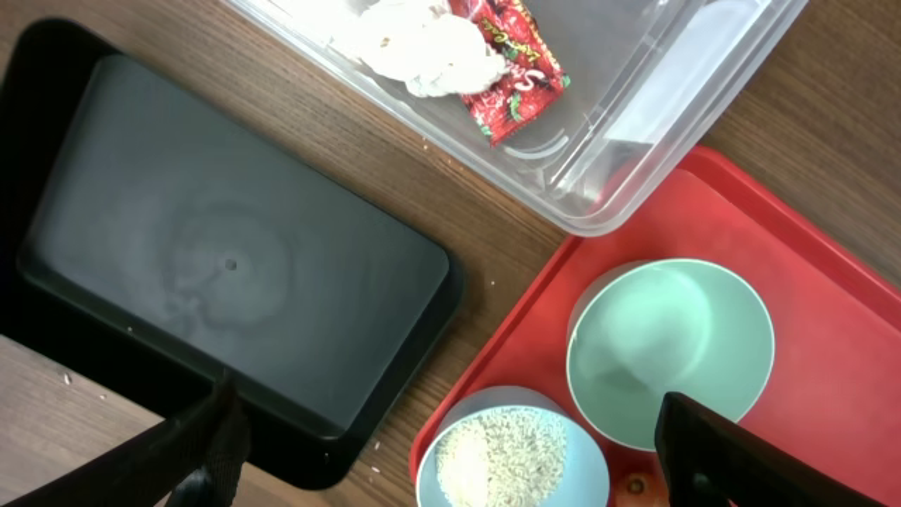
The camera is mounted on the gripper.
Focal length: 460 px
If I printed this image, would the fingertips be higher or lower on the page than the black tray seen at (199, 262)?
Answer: lower
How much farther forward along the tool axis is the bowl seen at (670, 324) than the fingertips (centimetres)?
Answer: 18.4
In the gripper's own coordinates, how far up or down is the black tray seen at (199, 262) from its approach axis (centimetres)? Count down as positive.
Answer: 6.4
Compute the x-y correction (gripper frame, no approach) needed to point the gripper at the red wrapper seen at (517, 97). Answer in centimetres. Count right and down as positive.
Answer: 3.7, -3.9
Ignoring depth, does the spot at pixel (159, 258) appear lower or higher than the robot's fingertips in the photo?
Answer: higher
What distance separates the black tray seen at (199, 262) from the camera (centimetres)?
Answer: 29.9
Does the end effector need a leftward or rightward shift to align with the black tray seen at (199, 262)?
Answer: left
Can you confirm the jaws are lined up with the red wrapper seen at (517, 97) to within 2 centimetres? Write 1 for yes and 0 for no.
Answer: 0
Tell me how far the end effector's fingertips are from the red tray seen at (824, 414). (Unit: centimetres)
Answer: 35.9
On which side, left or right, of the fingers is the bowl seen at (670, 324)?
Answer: right
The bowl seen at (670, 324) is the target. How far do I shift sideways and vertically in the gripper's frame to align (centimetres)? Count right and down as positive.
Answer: 14.8, 10.4
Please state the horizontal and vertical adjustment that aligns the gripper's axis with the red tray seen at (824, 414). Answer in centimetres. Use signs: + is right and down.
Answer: 26.6, 17.2
